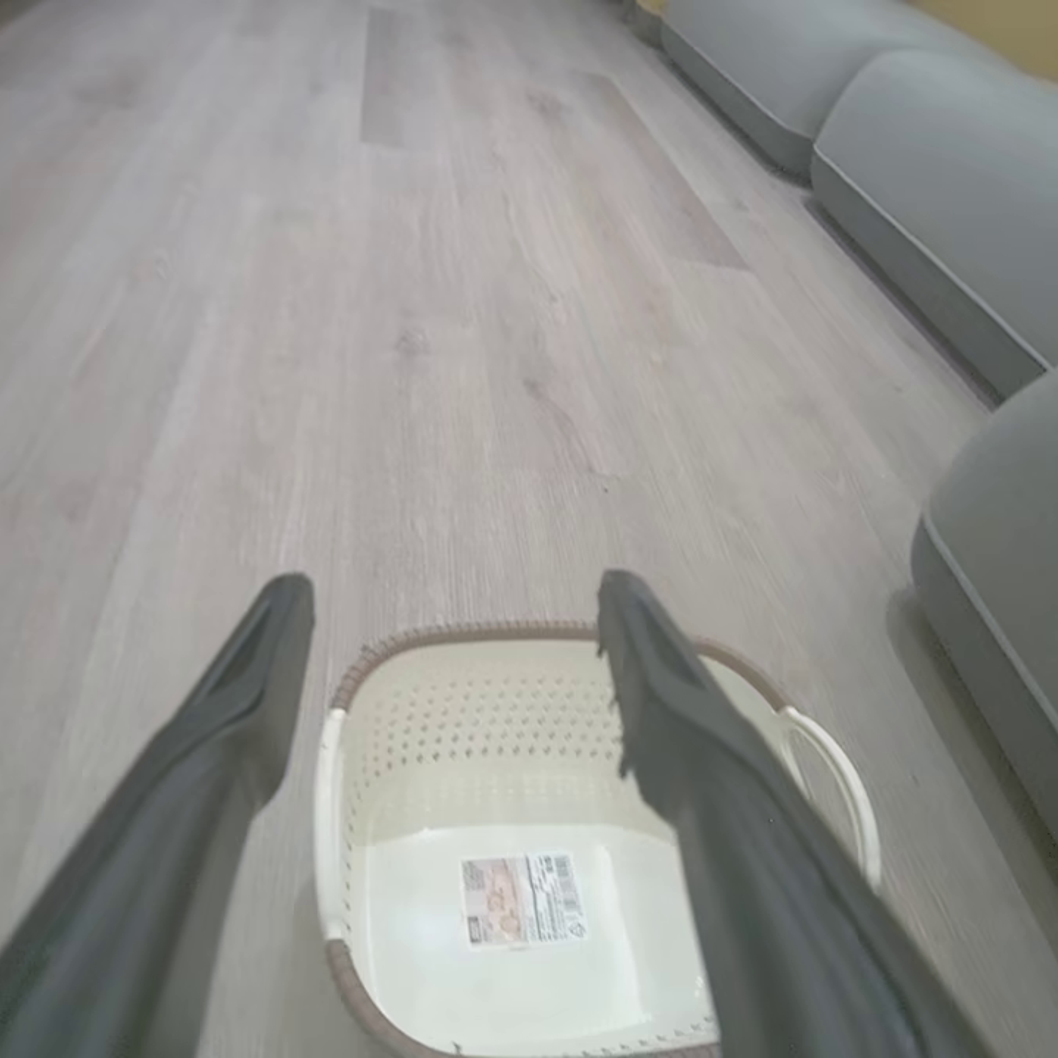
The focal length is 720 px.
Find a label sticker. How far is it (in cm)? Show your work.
Location: (523, 908)
Edges: (464, 905), (580, 895)
Size in pixels = sqrt((580 - 464)^2 + (905 - 895)^2) = 116 px
True size: about 8.1 cm
Distance from the camera = focal length * true size / size in pixels = 720 * 8.1 / 116 = 50.3 cm
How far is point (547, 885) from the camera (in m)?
0.497
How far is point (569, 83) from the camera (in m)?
2.067
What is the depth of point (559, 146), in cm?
164.4
